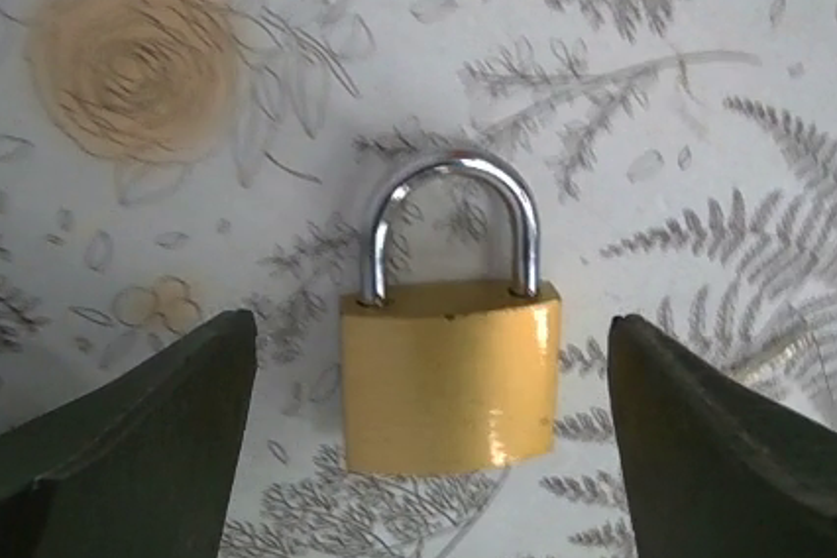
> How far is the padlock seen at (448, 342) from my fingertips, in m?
0.028
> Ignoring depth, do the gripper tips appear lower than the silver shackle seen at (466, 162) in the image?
Yes.
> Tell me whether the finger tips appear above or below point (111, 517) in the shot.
Above.
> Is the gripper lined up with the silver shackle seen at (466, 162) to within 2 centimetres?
Yes.
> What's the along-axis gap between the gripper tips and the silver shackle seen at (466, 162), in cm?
4.4
